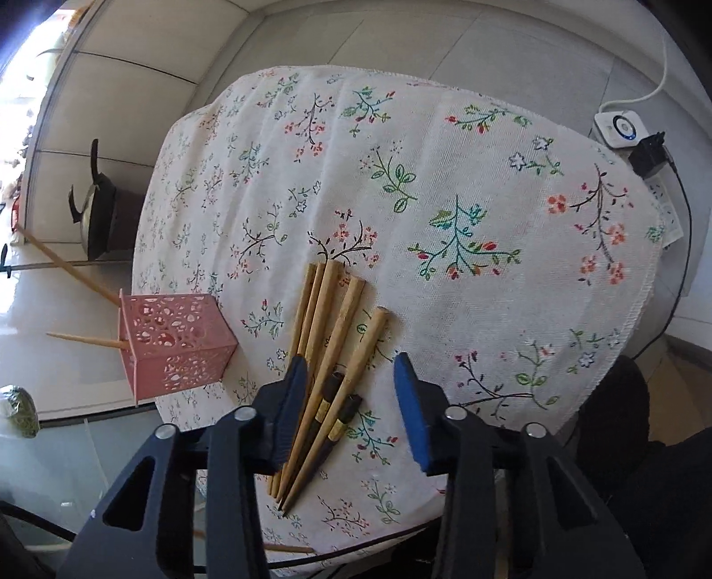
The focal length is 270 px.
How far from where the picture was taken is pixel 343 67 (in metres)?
0.182

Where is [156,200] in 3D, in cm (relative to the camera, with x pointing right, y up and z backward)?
(-34.1, 16.4, -36.9)

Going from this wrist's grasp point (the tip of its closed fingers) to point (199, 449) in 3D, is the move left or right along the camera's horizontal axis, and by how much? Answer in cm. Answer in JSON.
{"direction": "left", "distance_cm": 4.8}

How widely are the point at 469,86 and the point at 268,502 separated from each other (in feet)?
2.216

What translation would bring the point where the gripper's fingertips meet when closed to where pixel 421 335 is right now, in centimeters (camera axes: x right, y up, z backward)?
(3.6, 1.5, -1.5)

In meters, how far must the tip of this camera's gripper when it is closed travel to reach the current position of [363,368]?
0.034

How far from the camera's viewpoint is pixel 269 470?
6.5cm

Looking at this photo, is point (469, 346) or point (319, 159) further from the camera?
point (319, 159)

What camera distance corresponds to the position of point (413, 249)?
146 millimetres

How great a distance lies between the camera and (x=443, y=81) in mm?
366

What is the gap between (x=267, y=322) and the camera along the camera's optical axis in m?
0.210

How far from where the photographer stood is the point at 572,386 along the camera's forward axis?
9.8 cm

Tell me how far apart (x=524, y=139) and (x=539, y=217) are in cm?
4.4

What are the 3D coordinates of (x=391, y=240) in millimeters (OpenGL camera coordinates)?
(23, 31, -153)

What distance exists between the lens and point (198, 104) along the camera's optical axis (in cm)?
84.2

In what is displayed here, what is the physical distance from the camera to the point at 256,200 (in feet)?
0.706

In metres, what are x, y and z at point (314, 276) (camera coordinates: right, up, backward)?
(-0.024, 0.012, -0.180)

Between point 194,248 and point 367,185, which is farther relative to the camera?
point 194,248

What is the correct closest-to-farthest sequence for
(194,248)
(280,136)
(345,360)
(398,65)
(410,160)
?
(410,160)
(345,360)
(280,136)
(194,248)
(398,65)

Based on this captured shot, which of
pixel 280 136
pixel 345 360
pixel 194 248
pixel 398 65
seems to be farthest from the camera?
pixel 398 65

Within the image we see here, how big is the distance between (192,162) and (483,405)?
15.87 inches

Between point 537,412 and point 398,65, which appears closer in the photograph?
point 537,412

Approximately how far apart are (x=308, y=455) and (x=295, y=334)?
0.098 meters

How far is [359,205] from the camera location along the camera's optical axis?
0.163 meters

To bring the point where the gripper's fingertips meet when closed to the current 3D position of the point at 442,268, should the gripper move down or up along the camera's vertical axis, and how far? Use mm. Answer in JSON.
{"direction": "up", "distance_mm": 50}

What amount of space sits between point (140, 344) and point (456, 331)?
217mm

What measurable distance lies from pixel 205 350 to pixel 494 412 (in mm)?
218
